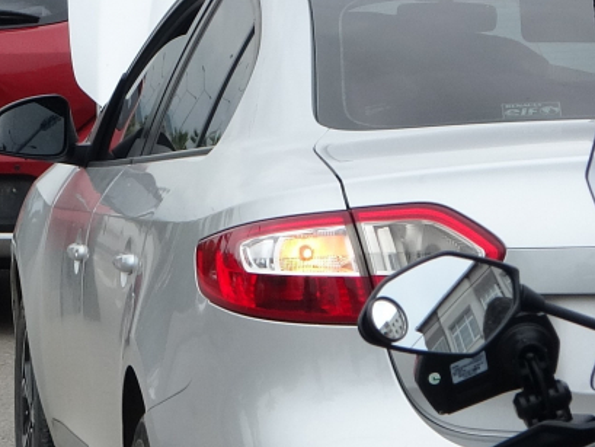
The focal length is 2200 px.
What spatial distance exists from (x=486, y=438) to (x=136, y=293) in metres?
0.97

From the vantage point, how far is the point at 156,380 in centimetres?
384

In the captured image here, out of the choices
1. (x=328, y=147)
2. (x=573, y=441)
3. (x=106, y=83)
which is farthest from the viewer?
(x=106, y=83)

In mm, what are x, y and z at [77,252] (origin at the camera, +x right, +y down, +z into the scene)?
(-479, 63, 4782)

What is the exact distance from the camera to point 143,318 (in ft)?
13.1

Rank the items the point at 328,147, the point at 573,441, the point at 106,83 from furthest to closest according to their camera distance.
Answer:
the point at 106,83 > the point at 328,147 > the point at 573,441

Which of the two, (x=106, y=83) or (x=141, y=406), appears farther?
(x=106, y=83)

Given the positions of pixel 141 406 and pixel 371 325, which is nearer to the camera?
pixel 371 325

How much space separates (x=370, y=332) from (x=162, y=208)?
6.15 ft

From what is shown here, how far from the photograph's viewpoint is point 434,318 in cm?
222

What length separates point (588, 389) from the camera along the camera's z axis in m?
3.22

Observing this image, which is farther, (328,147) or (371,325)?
(328,147)

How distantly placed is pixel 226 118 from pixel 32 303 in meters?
1.45

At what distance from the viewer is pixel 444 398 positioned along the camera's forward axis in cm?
230

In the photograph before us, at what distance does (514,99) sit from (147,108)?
3.83ft

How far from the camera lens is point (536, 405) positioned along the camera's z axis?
2.28 meters

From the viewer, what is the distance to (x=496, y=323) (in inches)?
87.3

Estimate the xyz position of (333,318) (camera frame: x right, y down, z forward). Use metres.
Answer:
(0.06, 0.15, 3.43)

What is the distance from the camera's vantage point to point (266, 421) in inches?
135

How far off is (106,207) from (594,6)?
3.63 feet

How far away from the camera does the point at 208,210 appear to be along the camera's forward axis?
375 cm

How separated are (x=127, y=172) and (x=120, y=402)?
583mm

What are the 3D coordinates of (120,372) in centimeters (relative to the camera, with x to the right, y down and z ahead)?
(-34, 29, 426)
